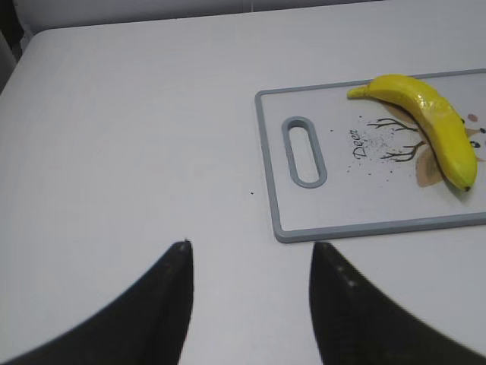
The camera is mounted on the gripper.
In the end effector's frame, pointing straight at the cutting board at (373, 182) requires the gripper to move down.
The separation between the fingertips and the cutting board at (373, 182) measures 31.3 centimeters.
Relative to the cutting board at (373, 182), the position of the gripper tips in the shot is lower.
